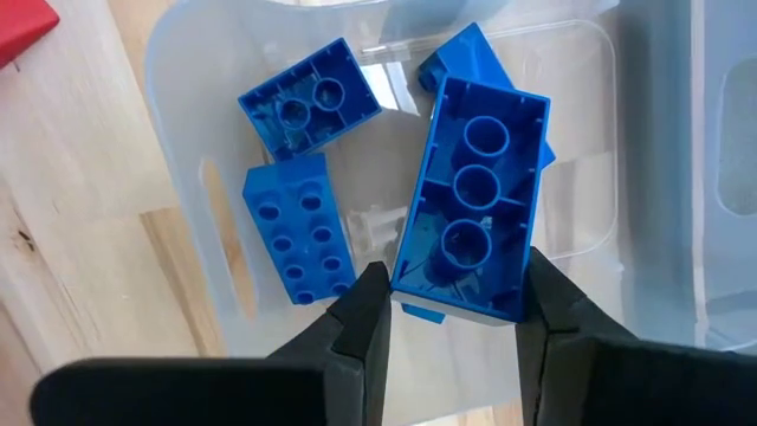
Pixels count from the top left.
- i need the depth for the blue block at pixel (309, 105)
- 15.2 cm from the camera.
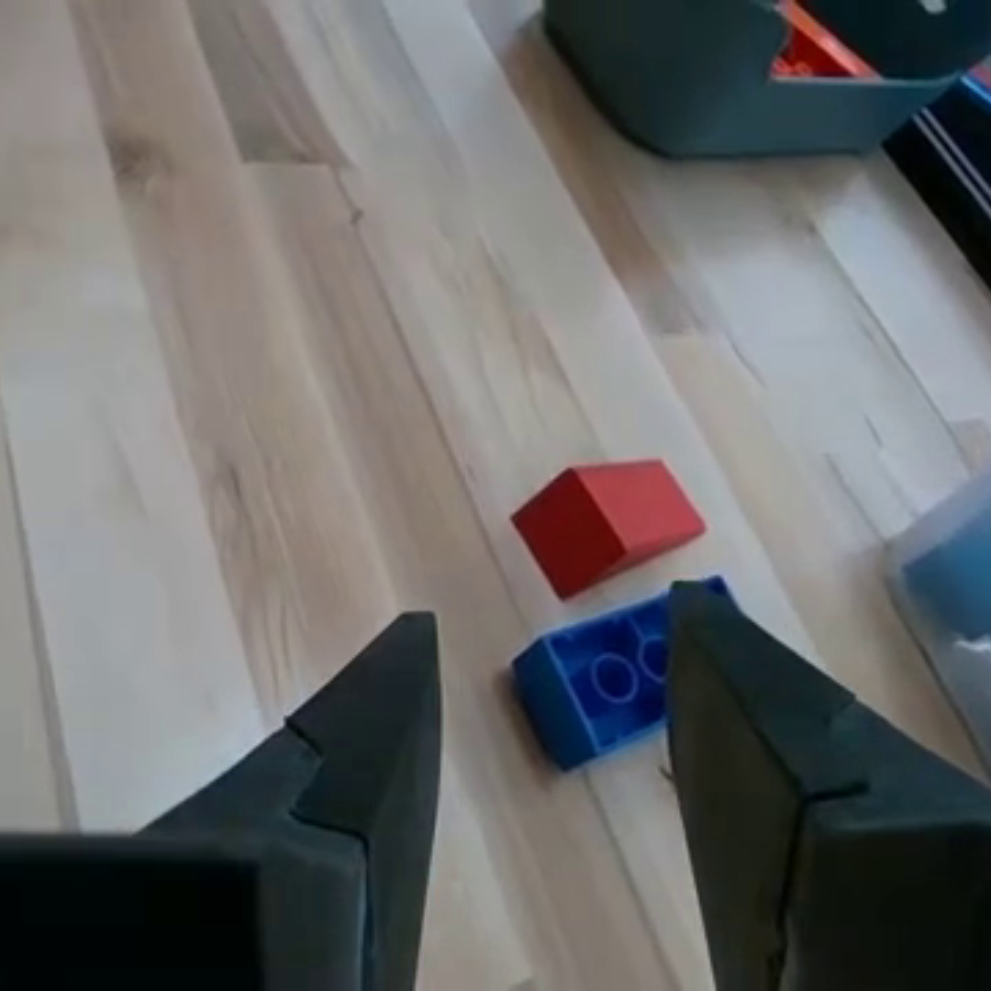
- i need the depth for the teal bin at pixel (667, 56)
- 35.5 cm from the camera.
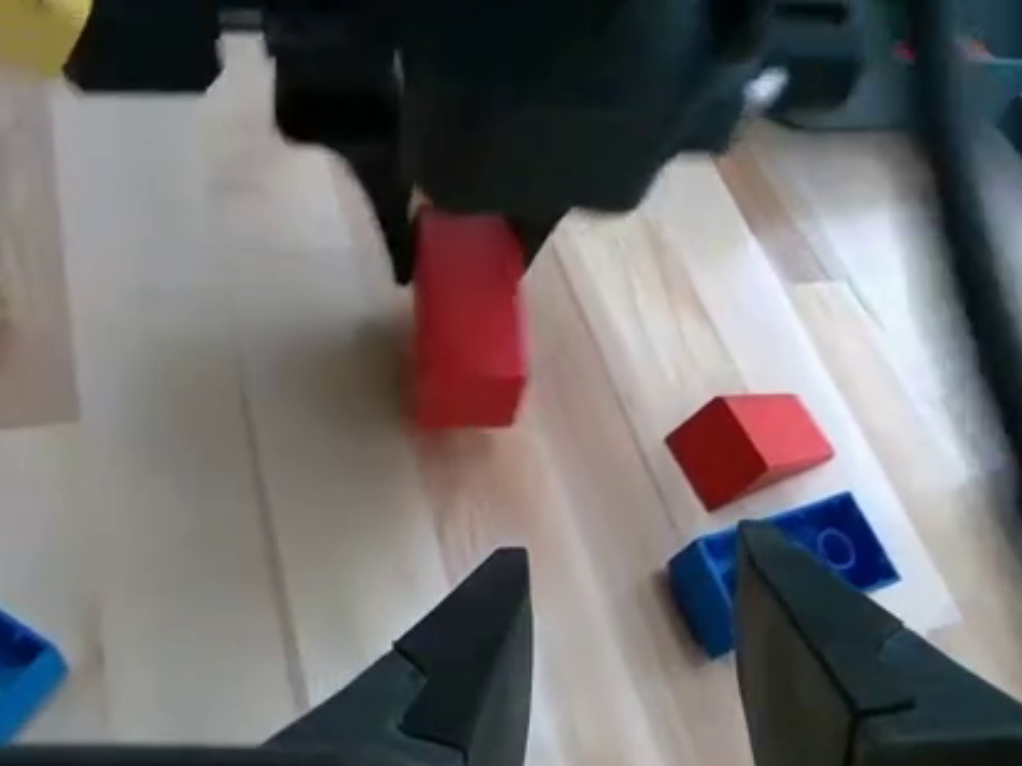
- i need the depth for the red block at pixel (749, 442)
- 25.2 cm from the camera.
